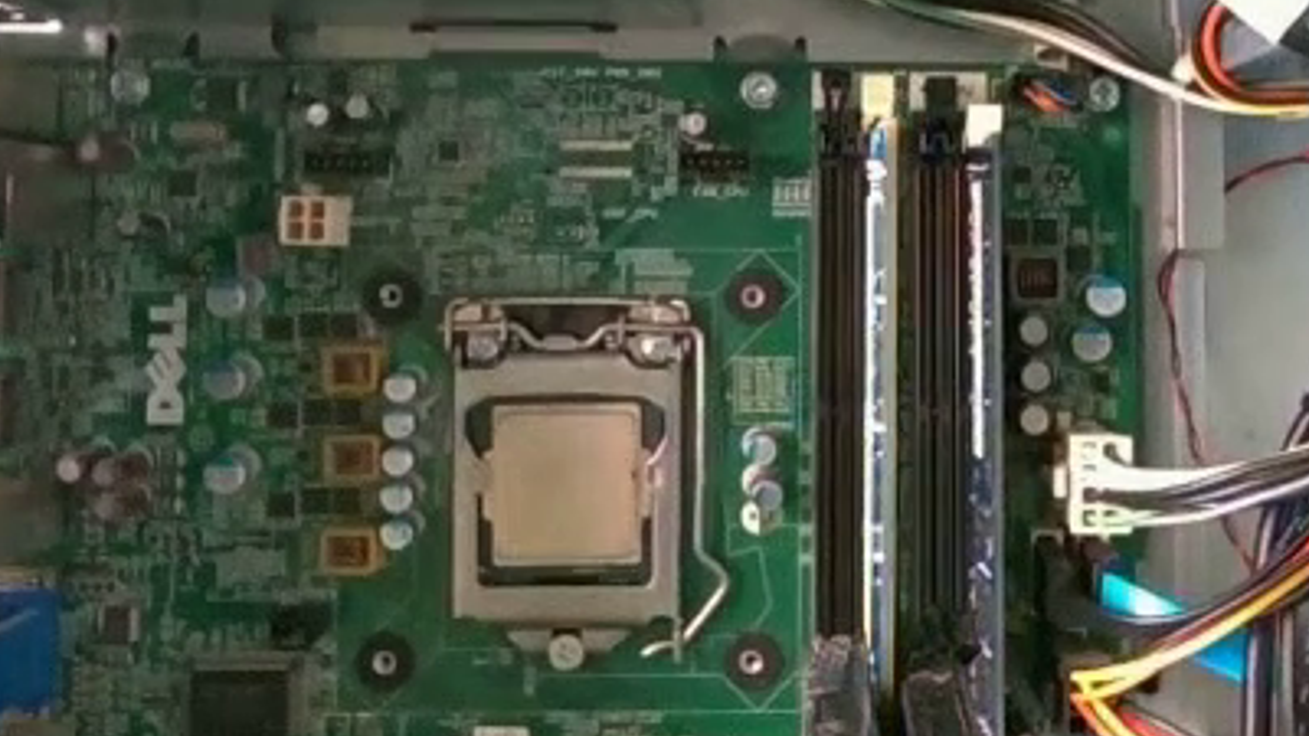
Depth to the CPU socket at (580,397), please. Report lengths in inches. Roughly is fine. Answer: The CPU socket at (580,397) sits about 10 inches away.
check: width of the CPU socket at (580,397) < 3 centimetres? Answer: No.
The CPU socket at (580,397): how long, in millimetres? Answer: Probably 67 millimetres.
